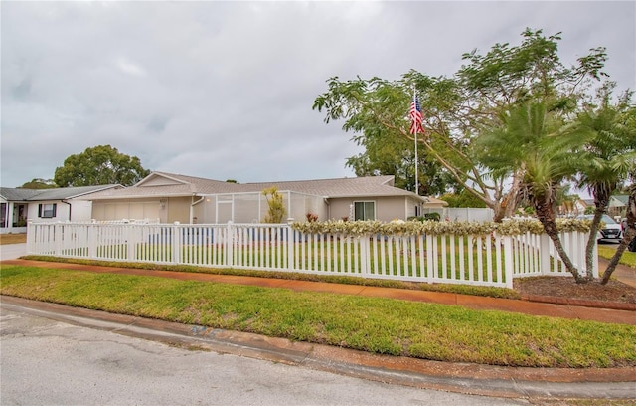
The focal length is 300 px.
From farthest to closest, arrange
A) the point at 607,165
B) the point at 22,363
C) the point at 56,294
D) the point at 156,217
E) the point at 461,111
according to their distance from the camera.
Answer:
1. the point at 156,217
2. the point at 461,111
3. the point at 56,294
4. the point at 607,165
5. the point at 22,363

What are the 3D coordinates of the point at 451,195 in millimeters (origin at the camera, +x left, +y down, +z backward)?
(-15298, -853, -34250)

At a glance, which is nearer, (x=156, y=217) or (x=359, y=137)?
(x=359, y=137)

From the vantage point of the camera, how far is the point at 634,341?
10.8ft

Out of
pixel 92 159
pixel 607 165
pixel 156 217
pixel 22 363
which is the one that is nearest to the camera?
pixel 22 363

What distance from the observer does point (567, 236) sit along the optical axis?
630 cm

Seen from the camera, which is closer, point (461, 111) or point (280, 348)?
point (280, 348)

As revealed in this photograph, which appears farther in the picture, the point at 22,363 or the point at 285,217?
the point at 285,217

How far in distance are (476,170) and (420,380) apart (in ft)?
35.9

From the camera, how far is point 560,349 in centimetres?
312

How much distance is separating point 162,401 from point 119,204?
74.3 ft

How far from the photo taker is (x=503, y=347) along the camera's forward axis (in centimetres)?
318

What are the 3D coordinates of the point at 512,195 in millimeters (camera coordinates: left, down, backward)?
(-7076, -271, -10898)

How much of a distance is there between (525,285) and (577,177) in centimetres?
229

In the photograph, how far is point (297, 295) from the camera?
508 cm

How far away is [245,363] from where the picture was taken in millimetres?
3201

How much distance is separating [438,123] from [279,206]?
27.8 feet

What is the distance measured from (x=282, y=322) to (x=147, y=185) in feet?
68.5

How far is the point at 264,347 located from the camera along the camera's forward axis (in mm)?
3555

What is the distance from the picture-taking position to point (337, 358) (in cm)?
324

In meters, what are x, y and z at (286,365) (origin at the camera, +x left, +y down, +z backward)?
(0.33, 1.70, -3.13)

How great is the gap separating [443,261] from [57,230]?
11526 millimetres

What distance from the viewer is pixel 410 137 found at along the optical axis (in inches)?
521
